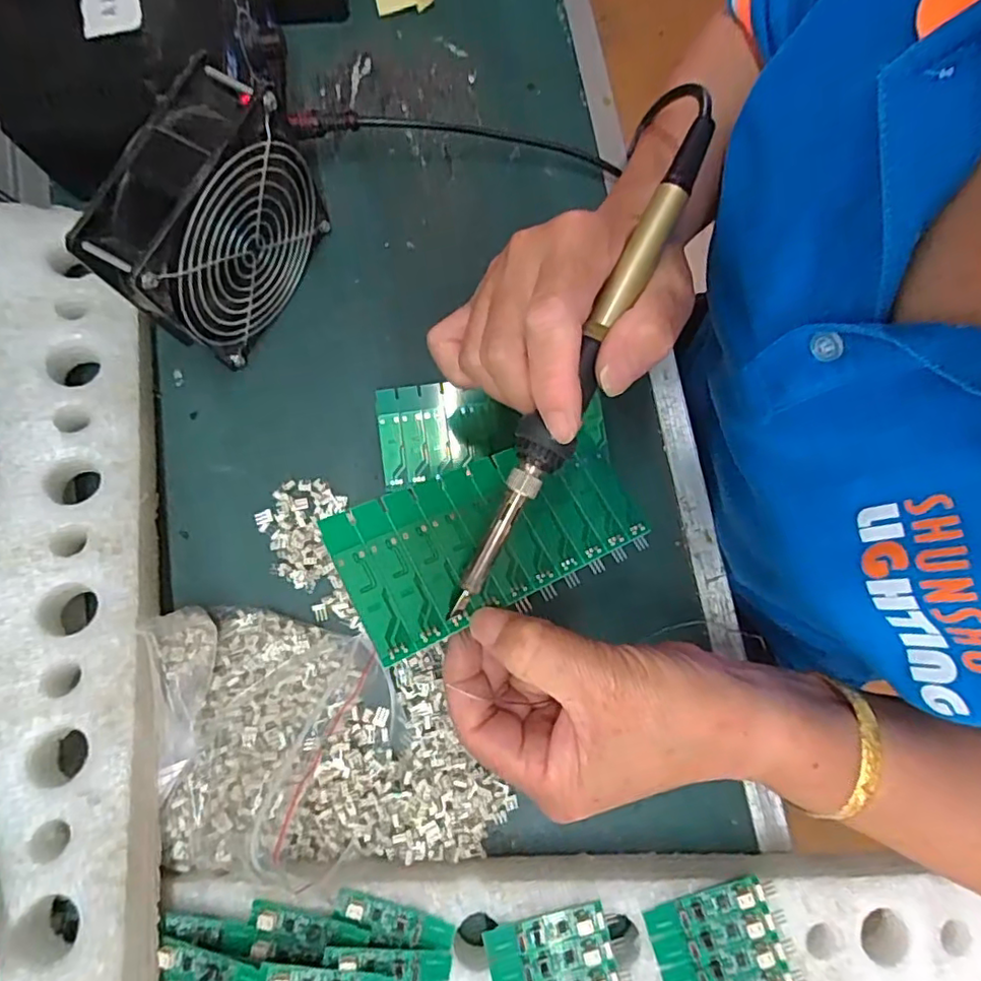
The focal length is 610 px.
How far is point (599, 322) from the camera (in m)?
0.230
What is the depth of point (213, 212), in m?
0.320
